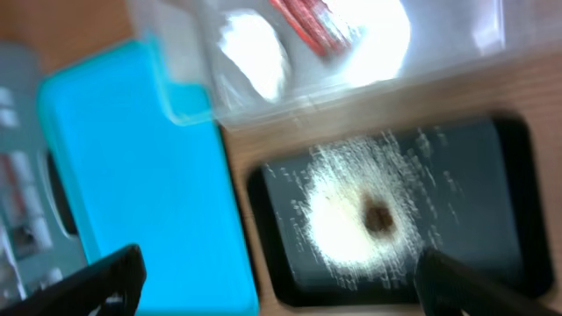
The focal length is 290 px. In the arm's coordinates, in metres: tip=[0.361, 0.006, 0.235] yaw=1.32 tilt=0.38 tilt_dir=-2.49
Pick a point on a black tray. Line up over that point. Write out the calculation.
Black tray: pixel (496, 241)
Where the gripper would land: (343, 148)
Offset right in the image ≈ 0.158 m
Offset up in the image ≈ -0.086 m
Image right, in the arm's axes = (cos(yaw), sin(yaw)) = (cos(1.32), sin(1.32)) = (0.248, 0.969)
Image up, in the arm's axes = (-sin(yaw), cos(yaw)) = (-0.969, 0.248)
Move = offset right × image right + offset up × image up = 0.158 × (0.248, 0.969) + (-0.086) × (-0.969, 0.248) = (0.123, 0.132) m
Target = tip + move = (0.361, 0.006) + (0.123, 0.132) = (0.484, 0.138) m
Length of the move = √(0.123² + 0.132²) = 0.180 m
Lined up already (within 0.02 m)? 0.180 ≥ 0.02, so no
